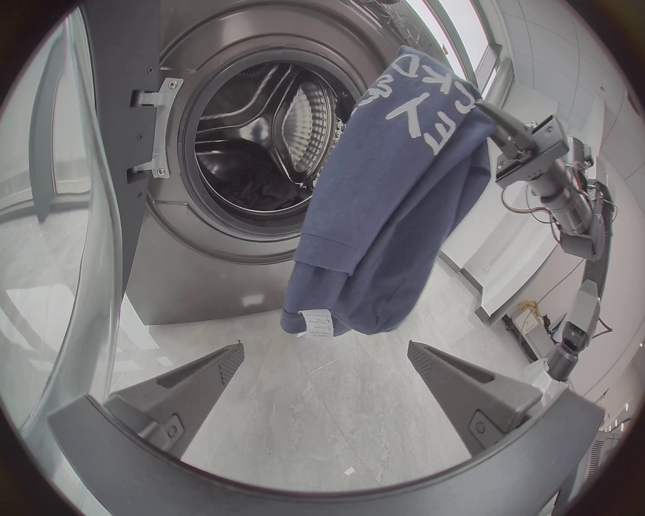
Quick one: the point at (215, 196) or the point at (302, 393), which is farther out from the camera? Answer in a sentence. -> The point at (302, 393) is deeper.
The point at (210, 307) is how far from the drum seen at (255, 188), in cm? Answer in a sentence. -> I'd say 31.8 cm.
For the point at (215, 229) and the point at (210, 307), whose distance to the camera is larger? Answer in a sentence. -> The more distant is the point at (210, 307).
